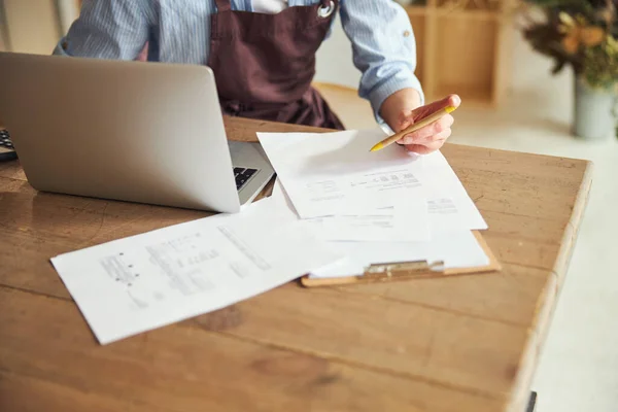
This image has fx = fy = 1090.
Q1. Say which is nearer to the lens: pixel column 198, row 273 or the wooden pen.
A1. pixel column 198, row 273

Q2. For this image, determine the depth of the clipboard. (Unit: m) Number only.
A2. 1.20

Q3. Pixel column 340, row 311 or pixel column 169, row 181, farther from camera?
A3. pixel column 169, row 181

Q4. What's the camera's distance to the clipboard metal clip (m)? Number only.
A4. 1.20

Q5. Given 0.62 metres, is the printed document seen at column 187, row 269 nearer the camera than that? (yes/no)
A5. No.

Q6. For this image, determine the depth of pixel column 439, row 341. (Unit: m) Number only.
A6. 1.10

